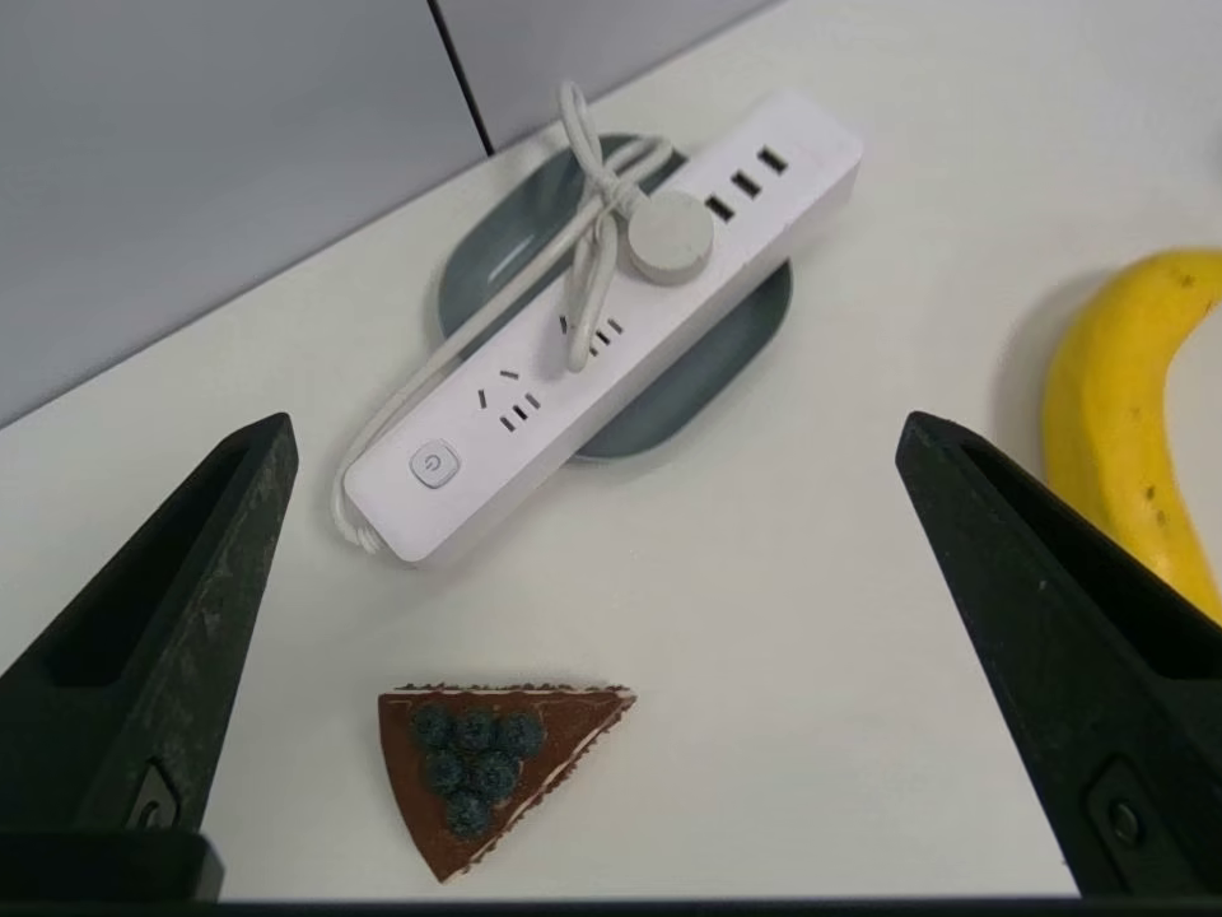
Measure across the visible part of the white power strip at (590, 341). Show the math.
Real span ≈ 24.4 cm
Endpoints: (378, 533), (835, 122)
Span in the image = √((835 - 378)² + (533 - 122)²) = 615 px
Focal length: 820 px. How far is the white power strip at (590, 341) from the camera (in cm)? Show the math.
Distance = focal length × real span / span in the image = 820 × 24.4 / 615 = 32.5 cm
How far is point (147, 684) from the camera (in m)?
0.075
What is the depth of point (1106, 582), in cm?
9.1
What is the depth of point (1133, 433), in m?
0.293
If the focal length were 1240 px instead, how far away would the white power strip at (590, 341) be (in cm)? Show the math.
Distance = focal length × real span / span in the image = 1240 × 24.4 / 615 = 49.2 cm
